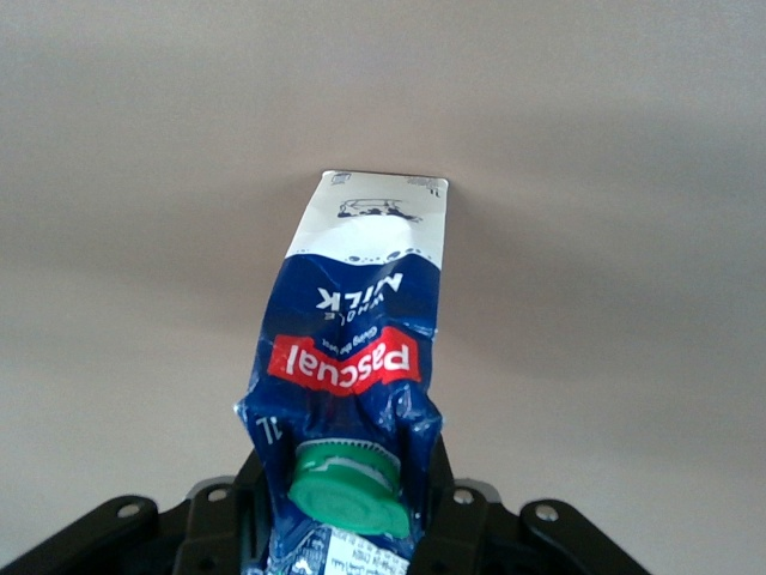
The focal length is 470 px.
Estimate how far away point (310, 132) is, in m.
0.265
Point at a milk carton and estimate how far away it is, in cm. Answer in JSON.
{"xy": [358, 322], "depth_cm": 15.3}
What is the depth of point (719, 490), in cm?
37.4
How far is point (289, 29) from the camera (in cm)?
24.0
